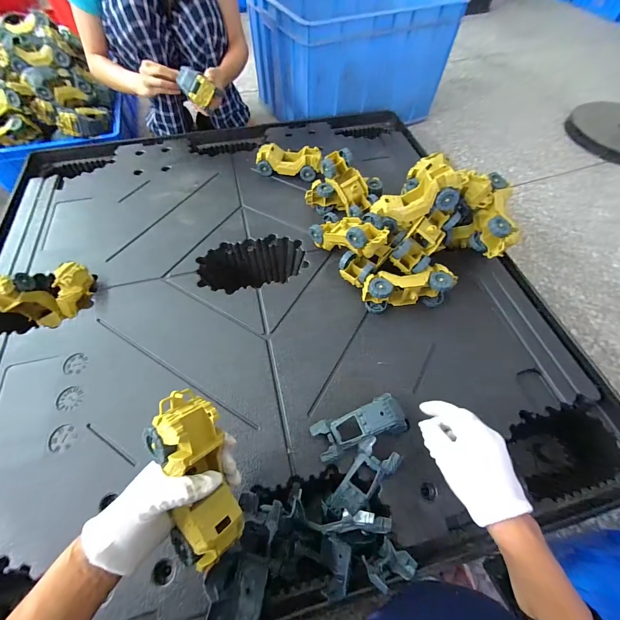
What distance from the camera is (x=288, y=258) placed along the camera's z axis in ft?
2.21

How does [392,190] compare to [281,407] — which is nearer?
[281,407]

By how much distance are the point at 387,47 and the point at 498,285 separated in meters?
0.81

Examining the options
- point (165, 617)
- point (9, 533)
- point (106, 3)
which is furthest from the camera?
point (106, 3)

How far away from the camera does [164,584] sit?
0.35 metres

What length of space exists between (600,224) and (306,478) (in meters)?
1.02

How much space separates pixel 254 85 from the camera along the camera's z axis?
4.103ft

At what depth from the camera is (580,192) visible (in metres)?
0.92

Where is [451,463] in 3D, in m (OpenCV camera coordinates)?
(0.156, 0.170, 0.320)

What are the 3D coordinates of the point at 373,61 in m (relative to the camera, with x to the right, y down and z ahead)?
(0.195, -0.762, 0.889)

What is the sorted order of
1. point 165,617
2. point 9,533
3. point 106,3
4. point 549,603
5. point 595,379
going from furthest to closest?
1. point 106,3
2. point 595,379
3. point 9,533
4. point 165,617
5. point 549,603

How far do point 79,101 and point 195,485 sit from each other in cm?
110.1

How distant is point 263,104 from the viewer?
118.1cm

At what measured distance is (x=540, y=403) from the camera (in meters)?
0.47

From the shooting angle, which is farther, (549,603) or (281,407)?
(281,407)

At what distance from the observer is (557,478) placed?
520 millimetres

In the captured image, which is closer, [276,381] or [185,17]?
[276,381]

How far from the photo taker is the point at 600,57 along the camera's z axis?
4.548 feet

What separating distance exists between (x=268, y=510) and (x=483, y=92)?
1711 mm

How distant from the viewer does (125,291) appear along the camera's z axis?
0.57 m

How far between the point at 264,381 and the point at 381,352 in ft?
0.68

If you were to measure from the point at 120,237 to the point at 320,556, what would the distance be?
0.72 meters

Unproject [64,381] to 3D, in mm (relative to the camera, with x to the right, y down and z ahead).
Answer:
(-407, 119, 480)
